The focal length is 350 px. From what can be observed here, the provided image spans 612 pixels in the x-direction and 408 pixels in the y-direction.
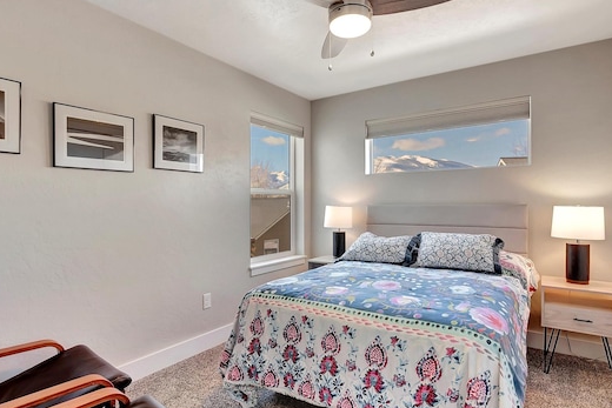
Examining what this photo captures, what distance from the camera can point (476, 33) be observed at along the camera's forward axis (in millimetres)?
2640

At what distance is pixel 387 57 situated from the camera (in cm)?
306

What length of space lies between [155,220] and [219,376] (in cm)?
123

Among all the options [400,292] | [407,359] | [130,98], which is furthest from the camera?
[130,98]

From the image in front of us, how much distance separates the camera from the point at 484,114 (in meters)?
3.28

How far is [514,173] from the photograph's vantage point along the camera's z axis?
310 cm

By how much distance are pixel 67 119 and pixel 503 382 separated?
264 cm

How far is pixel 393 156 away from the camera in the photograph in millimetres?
3866

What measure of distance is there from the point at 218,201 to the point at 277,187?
3.32 ft

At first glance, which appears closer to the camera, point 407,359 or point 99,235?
point 407,359

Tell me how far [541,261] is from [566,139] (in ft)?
3.41

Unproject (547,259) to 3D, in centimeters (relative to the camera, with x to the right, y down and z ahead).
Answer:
(204, 47, 294)

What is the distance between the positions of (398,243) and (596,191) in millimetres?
1597

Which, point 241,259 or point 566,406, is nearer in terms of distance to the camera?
point 566,406

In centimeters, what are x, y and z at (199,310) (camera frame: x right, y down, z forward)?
(-90, 90, 295)

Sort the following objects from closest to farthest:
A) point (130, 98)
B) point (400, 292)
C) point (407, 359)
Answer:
1. point (407, 359)
2. point (400, 292)
3. point (130, 98)

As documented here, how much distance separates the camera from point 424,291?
207cm

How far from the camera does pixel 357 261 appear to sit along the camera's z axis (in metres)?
3.09

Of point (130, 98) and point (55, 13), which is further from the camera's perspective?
point (130, 98)

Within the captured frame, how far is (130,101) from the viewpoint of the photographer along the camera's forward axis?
8.08ft

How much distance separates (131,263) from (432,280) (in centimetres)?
209

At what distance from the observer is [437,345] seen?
5.02ft

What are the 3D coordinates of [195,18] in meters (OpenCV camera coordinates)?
(-0.76, -1.28, 2.41)
